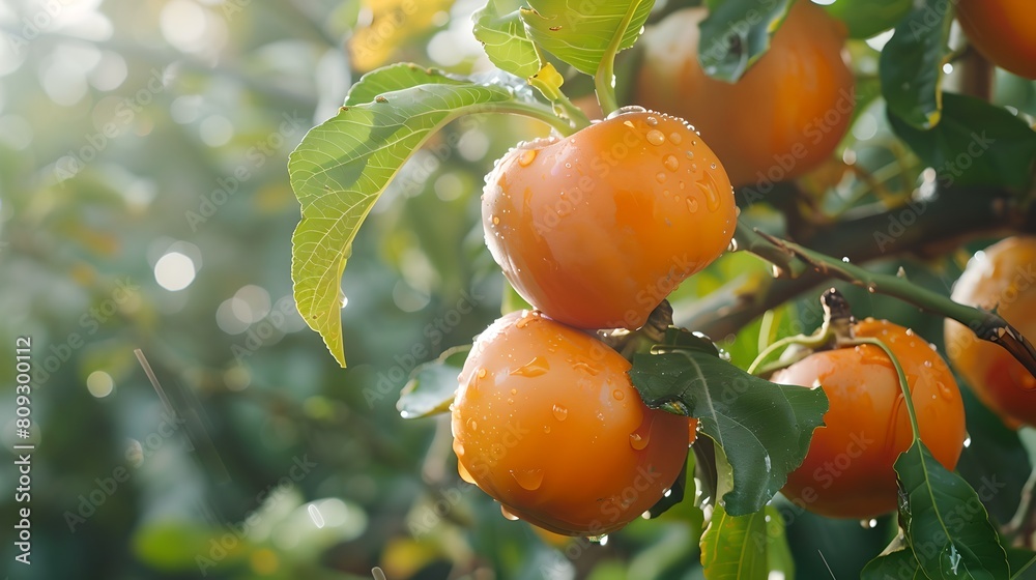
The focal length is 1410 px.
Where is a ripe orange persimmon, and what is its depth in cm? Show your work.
Location: (608, 219)
Opposite edges: (490, 250), (728, 183)
Size in pixels = √((728 - 490)² + (250 - 183)²) = 247 px
Real size ≈ 6.7 cm
Distance from the camera = focal length × real size / size in pixels = 1410 × 6.7 / 247 = 38.2 cm
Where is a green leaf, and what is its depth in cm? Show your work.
Location: (363, 174)
Opposite edges: (298, 311), (425, 70)
Size in pixels = √((425 - 298)² + (311 - 70)²) = 272 px
Real size ≈ 7.7 cm
Distance from the camera = focal length × real size / size in pixels = 1410 × 7.7 / 272 = 39.9 cm
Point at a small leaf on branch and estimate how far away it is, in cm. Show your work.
Location: (734, 416)
Opposite edges: (638, 354), (798, 464)
Size in pixels = √((798 - 638)² + (464 - 354)²) = 194 px
Real size ≈ 5.3 cm
Distance from the camera = focal length × real size / size in pixels = 1410 × 5.3 / 194 = 38.5 cm
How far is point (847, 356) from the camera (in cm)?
42.4
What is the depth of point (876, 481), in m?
0.42
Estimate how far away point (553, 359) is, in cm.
38.5
